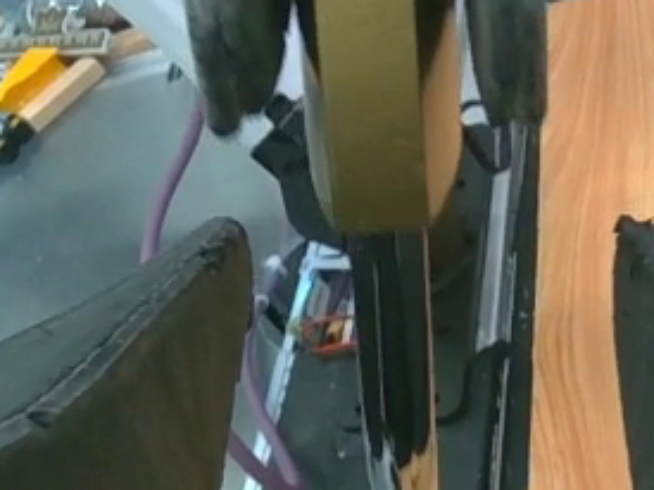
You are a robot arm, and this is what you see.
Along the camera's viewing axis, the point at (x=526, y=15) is 3.2 in out.
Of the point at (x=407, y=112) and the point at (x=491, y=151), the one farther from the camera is the point at (x=491, y=151).
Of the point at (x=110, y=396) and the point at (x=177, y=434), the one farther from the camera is the point at (x=177, y=434).
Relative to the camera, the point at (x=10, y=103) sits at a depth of 35.0 in.
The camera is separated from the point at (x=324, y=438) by 21.1 in.
